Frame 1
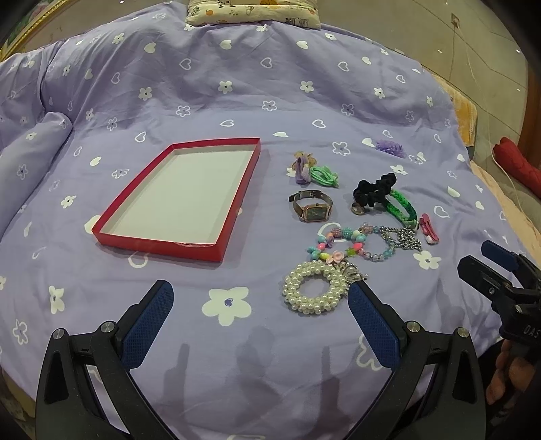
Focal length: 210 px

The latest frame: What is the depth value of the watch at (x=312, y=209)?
Roughly 26.4 centimetres

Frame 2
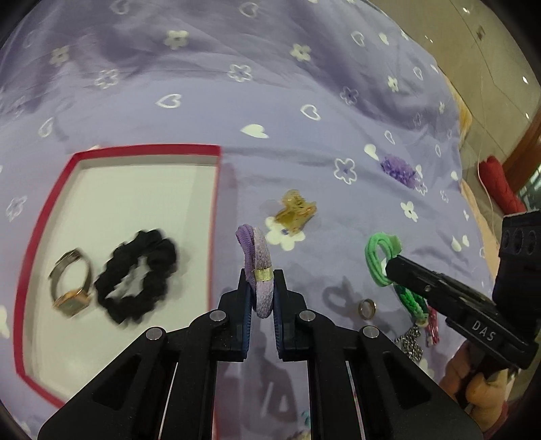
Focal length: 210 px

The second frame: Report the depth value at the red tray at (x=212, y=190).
Roughly 22.2 centimetres

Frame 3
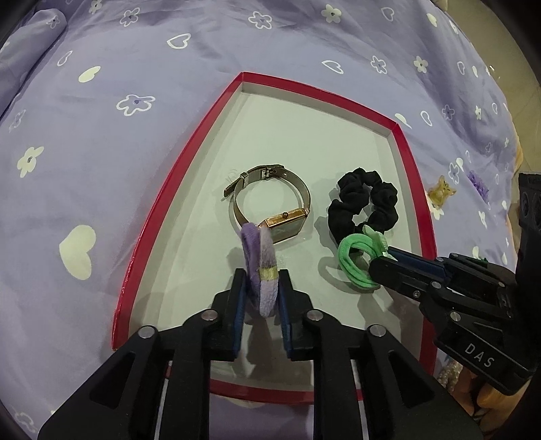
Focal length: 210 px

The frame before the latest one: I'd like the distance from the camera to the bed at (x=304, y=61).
Roughly 33.0 centimetres

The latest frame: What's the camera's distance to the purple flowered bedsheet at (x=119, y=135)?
Roughly 14.5 centimetres

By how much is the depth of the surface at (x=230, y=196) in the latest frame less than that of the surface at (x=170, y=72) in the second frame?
11.6 centimetres

